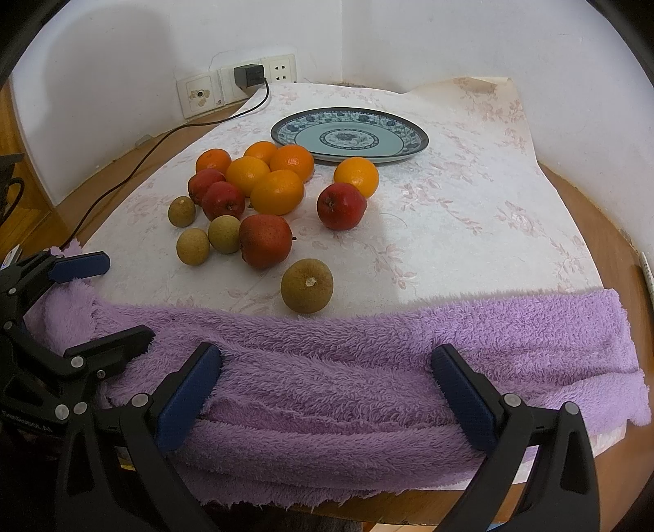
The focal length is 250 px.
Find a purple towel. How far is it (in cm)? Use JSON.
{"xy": [316, 411], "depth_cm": 8.5}
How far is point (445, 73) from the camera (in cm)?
33.2
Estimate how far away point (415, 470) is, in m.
0.061
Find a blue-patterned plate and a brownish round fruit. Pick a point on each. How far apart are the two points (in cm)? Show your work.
Blue-patterned plate: pixel (334, 134), depth ≈ 26.9 cm
Brownish round fruit: pixel (307, 283), depth ≈ 11.5 cm
Gap in the image plane ≈ 17.3 cm
Depth gap = 26.9 − 11.5 = 15.4 cm
Straight-line distance = √(gap in the image plane² + depth gap²) = √(17.3² + 15.4²) = 23.2 cm
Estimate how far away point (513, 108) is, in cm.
27.3
